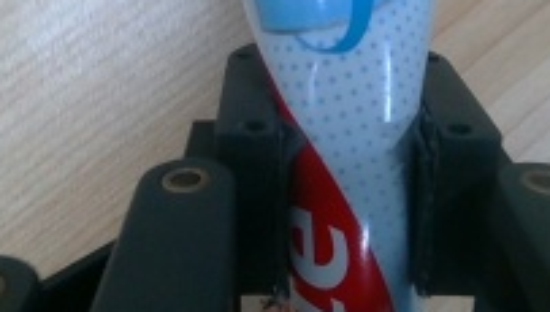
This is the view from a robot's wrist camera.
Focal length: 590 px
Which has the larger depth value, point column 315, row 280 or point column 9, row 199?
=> point column 9, row 199
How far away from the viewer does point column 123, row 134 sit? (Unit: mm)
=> about 135 millimeters
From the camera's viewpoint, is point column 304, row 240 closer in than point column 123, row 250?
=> no
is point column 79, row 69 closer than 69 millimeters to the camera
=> no
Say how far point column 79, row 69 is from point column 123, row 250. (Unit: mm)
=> about 79 millimeters
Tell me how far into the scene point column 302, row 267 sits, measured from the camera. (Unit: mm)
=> about 89 millimeters
